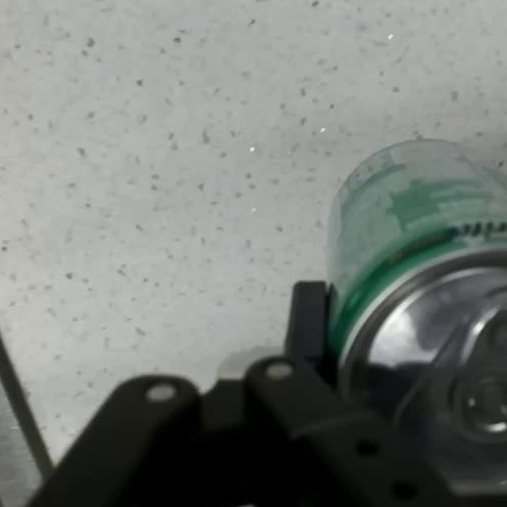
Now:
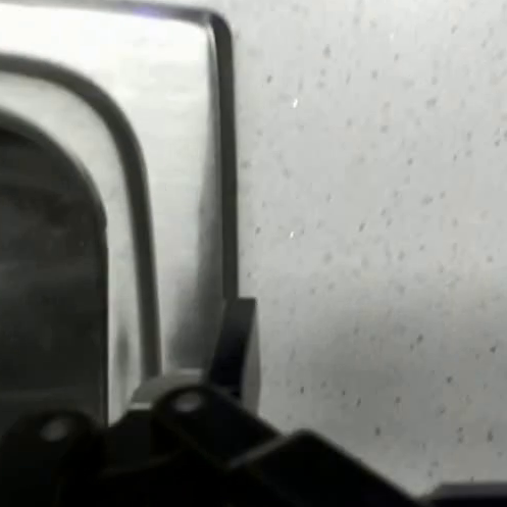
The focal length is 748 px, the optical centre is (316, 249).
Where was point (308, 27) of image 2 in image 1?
out of view
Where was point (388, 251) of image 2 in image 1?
out of view
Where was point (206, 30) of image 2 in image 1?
out of view
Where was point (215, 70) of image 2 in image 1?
out of view
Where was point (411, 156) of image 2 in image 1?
out of view
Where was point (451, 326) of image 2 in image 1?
out of view
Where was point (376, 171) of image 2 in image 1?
out of view
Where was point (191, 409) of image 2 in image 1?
on the gripper
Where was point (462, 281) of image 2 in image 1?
out of view
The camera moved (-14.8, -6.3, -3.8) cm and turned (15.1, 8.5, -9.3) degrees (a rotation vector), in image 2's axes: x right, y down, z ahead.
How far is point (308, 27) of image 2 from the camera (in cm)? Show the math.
In image 1: out of view, so can't triangulate
Depth ≈ 27.3 cm
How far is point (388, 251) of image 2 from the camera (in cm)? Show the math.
In image 1: out of view, so can't triangulate
Depth ≈ 29.0 cm
